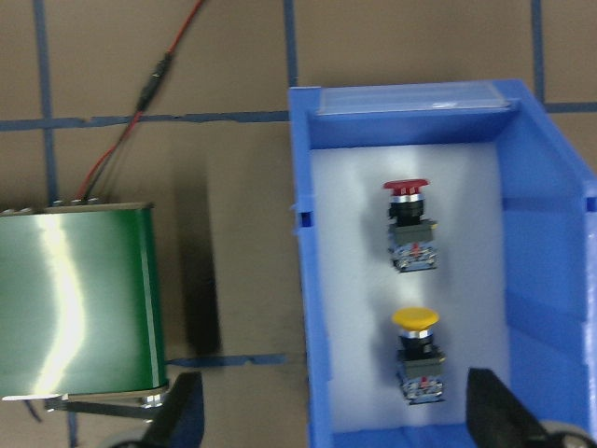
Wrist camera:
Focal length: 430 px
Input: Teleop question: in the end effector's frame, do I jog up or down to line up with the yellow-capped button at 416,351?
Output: down
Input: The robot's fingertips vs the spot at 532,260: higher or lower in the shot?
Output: lower
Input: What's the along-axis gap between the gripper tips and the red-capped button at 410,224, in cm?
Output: about 22.3 centimetres
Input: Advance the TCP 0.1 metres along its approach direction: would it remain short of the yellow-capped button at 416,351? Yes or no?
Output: yes
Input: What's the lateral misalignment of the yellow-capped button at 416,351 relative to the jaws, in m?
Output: right 0.090 metres
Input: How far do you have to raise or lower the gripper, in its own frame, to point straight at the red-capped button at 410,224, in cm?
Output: up 3.3 centimetres
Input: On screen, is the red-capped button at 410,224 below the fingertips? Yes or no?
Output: no
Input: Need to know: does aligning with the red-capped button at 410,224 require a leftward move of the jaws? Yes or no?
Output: no
